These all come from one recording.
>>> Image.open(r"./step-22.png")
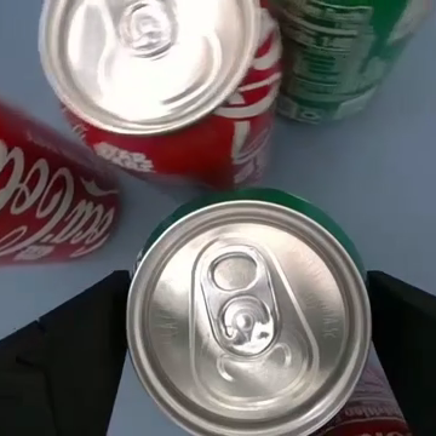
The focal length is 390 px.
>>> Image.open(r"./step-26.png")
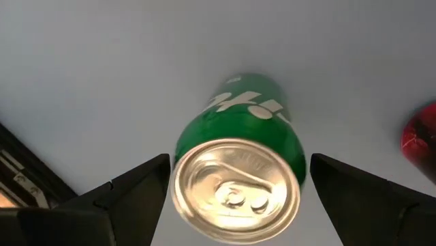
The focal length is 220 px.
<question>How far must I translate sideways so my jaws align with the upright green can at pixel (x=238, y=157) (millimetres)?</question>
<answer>2 mm to the left</answer>
